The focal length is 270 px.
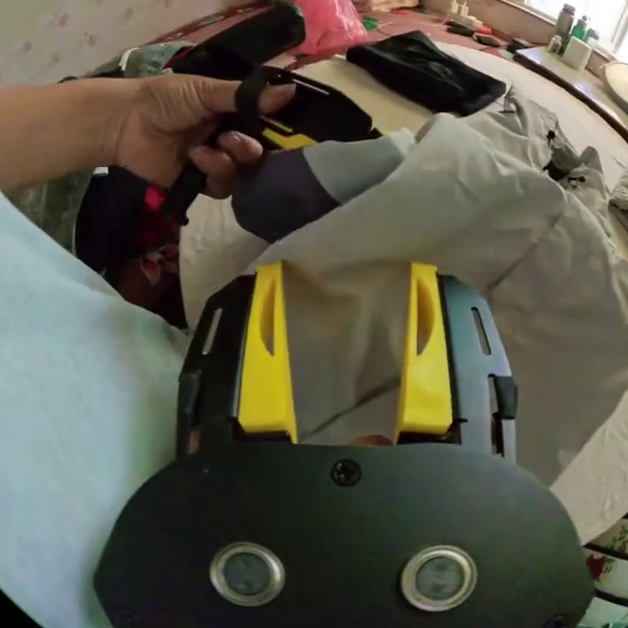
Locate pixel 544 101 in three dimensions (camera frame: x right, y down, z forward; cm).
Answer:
(69.9, -61.3, 43.7)

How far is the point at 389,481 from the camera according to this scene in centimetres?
4.8

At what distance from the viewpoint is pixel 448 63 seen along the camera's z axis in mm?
412

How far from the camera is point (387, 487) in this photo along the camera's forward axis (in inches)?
1.87

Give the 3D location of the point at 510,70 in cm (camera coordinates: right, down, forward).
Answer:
(66.1, -79.8, 49.2)

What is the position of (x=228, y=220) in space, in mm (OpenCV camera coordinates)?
(-132, -136, 376)

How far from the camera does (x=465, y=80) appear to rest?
0.393 meters

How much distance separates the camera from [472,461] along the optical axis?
48 millimetres

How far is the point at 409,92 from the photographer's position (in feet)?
1.376

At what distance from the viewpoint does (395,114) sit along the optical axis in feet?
1.363

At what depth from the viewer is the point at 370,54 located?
43.8 cm

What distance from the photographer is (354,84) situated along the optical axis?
46.1 cm
